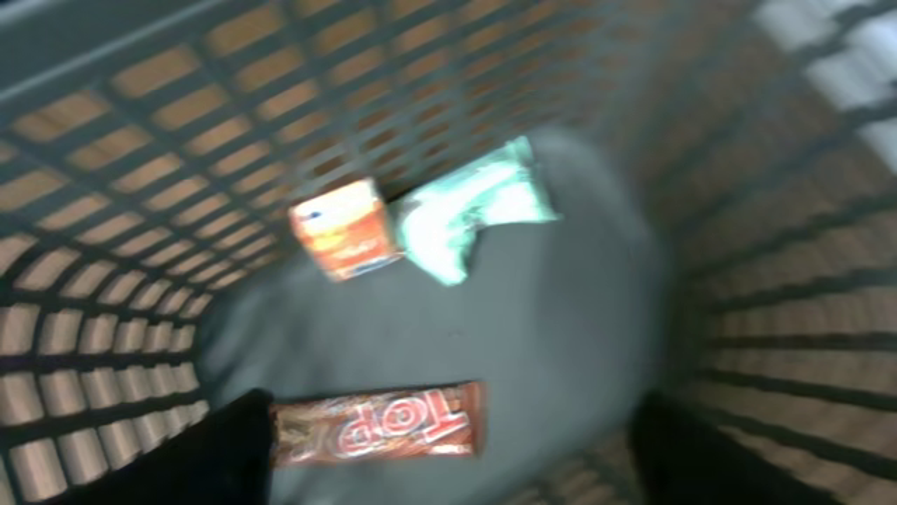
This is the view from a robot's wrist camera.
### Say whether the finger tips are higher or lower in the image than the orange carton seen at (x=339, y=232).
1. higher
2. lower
2

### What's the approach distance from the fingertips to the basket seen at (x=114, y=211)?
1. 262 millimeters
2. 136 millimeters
2

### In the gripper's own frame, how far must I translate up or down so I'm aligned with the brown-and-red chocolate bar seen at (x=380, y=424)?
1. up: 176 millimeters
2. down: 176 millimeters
2

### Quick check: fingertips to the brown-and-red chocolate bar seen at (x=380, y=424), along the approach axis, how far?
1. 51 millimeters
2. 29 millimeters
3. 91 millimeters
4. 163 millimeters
4

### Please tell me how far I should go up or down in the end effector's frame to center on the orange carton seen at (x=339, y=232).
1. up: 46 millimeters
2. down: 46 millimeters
2

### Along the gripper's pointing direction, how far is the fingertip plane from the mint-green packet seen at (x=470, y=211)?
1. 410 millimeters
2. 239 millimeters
2

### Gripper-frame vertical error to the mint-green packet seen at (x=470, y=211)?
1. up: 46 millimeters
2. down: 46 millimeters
2

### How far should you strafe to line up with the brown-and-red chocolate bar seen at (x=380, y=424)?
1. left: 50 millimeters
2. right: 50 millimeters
1

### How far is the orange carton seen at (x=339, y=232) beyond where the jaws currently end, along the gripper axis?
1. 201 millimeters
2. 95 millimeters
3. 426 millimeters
1

